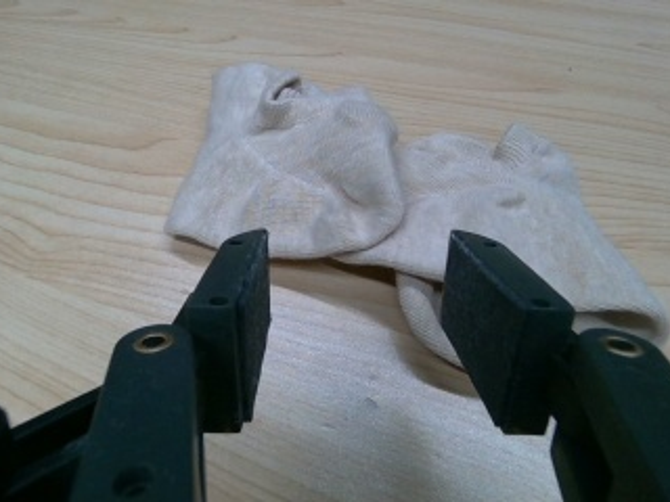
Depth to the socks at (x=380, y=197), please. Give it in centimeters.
14.3 centimeters

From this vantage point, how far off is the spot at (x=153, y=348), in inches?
2.6 inches

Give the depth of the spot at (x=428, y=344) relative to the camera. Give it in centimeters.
13.4 centimeters

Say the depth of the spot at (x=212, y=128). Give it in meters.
0.185 meters

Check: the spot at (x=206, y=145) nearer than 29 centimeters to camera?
Yes

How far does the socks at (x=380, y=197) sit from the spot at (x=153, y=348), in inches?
3.6 inches

